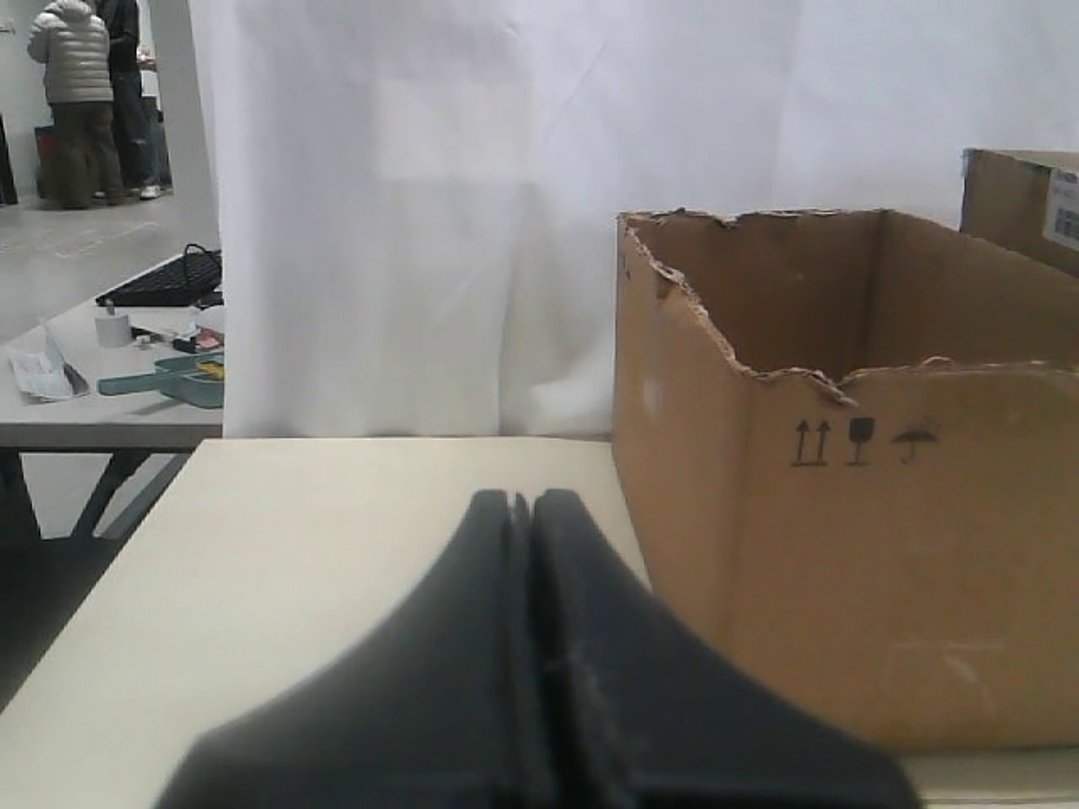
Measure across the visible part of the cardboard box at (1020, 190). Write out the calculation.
Real size: about 6.0 cm
Opposite edges: (1019, 252), (1022, 153)
Size in the image = sqrt((1022 - 1019)^2 + (252 - 153)^2) = 99 px
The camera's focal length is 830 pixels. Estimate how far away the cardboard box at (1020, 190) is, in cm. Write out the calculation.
Distance = focal length * real size / size in the image = 830 * 6.0 / 99 = 50.3 cm
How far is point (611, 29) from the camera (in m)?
0.608
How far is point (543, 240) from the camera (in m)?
0.655
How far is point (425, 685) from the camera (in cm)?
6.7
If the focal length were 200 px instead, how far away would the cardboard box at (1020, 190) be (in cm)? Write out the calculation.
Distance = focal length * real size / size in the image = 200 * 6.0 / 99 = 12.1 cm
